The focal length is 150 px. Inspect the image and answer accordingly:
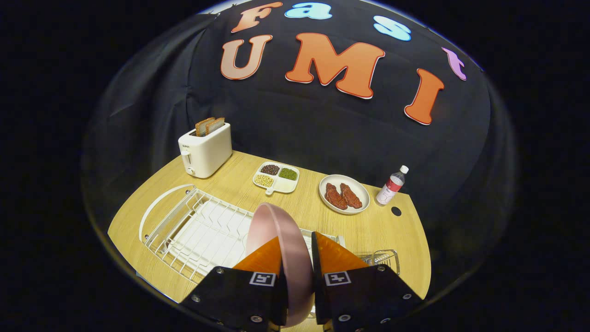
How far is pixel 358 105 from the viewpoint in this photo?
486 mm

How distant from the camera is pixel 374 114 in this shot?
487 millimetres

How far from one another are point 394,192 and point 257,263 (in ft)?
1.653

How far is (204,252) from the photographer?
0.250 metres

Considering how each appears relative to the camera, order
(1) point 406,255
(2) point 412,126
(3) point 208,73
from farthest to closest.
(3) point 208,73 > (2) point 412,126 > (1) point 406,255

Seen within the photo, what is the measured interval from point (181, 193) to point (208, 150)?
18.4 centimetres

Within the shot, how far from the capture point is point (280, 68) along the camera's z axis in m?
0.462

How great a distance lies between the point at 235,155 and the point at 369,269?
2.141ft

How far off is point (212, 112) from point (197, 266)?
800 millimetres

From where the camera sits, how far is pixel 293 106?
55.4cm

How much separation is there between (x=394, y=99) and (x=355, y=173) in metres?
0.416

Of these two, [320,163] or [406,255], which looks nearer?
[406,255]

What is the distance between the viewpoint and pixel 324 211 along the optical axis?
1.449ft

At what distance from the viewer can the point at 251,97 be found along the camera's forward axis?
0.568 metres

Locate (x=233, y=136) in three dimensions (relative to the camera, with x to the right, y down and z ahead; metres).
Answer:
(-0.344, -0.213, 0.723)

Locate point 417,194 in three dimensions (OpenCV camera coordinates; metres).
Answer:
(0.648, 0.143, 0.630)

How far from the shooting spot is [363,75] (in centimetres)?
40.6

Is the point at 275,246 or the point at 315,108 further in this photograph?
the point at 315,108

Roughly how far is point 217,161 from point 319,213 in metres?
0.403

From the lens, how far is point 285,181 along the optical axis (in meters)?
0.513

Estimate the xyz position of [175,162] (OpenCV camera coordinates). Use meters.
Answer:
(-0.527, -0.046, 0.483)

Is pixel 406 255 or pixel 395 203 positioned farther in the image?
pixel 395 203

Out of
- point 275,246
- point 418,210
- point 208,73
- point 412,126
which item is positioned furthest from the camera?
point 418,210
